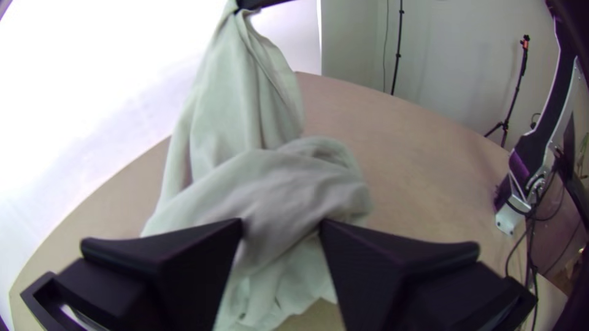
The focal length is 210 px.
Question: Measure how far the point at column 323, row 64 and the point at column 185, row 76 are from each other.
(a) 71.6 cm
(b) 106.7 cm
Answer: (a) 71.6 cm

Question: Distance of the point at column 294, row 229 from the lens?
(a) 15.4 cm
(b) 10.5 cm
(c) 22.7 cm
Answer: (b) 10.5 cm

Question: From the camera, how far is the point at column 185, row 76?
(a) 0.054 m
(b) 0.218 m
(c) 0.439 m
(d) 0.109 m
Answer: (c) 0.439 m

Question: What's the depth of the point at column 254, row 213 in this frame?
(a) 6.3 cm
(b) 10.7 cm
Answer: (b) 10.7 cm

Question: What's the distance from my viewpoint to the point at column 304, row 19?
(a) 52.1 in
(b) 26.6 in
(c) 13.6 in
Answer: (b) 26.6 in

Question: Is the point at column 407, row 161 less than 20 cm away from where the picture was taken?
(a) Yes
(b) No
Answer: (b) No

